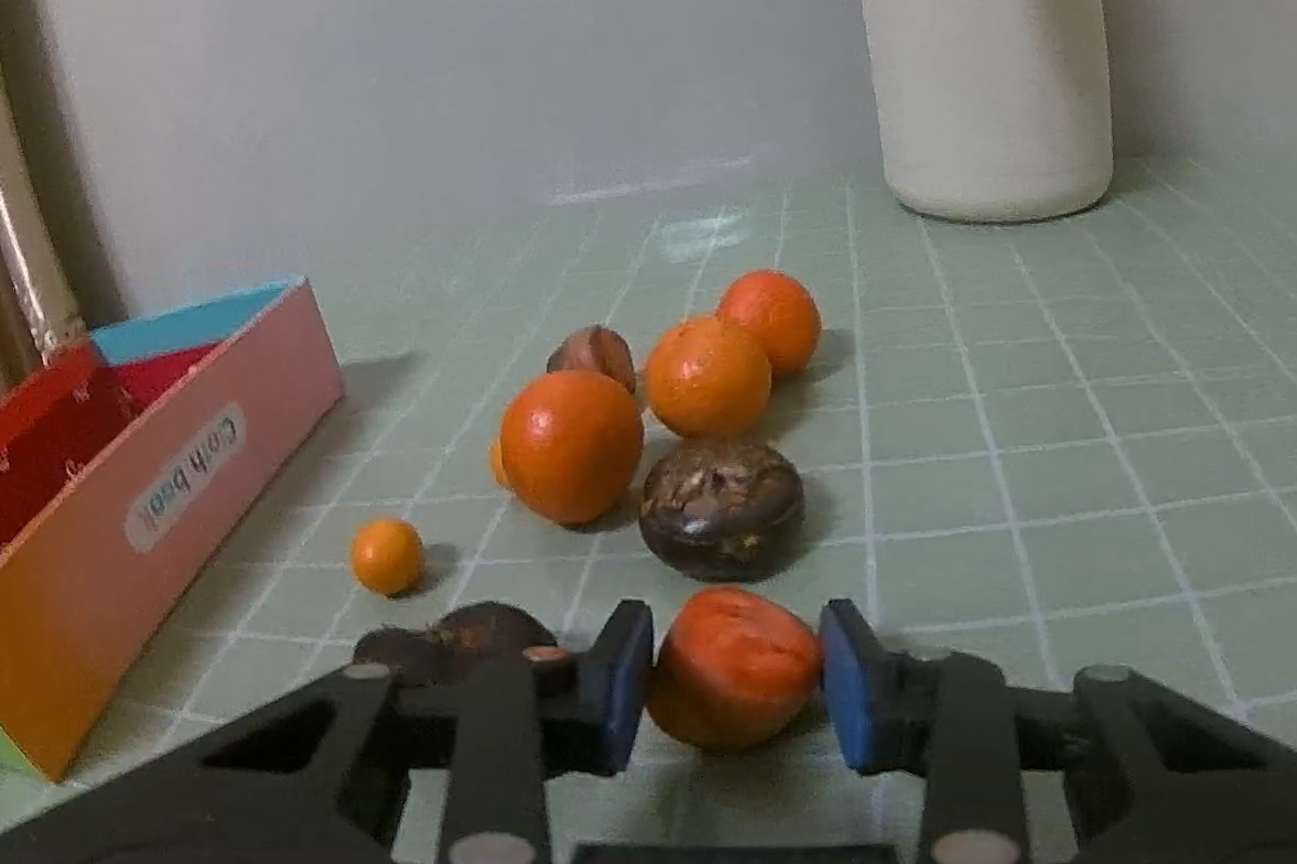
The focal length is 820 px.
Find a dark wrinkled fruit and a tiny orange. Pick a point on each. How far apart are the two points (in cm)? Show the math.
Dark wrinkled fruit: at (721, 510), depth ≈ 19.3 cm
Tiny orange: at (390, 554), depth ≈ 21.0 cm
Gap in the image plane ≈ 9.3 cm
Depth gap = 21.0 - 19.3 = 1.7 cm
Straight-line distance = √(gap in the image plane² + depth gap²) = √(9.3² + 1.7²) = 9.5 cm
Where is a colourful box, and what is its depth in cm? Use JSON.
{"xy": [94, 515], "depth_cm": 19.3}
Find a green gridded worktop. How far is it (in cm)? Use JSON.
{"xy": [1199, 449], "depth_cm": 20.8}
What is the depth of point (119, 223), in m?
0.61
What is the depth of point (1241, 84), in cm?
43.4
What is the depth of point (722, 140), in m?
0.52
